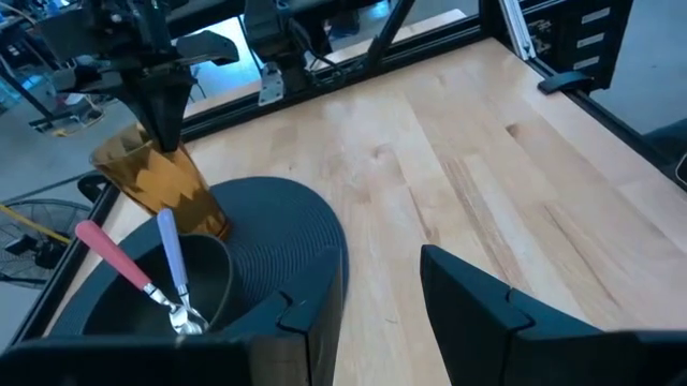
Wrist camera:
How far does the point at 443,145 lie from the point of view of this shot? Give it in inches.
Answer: 17.4
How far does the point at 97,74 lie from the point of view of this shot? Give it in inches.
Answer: 12.7
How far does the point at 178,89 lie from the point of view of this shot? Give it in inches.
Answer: 13.7
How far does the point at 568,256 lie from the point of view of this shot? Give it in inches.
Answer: 11.6
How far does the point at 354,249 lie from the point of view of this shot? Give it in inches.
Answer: 14.6
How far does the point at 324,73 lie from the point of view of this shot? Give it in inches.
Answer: 25.5
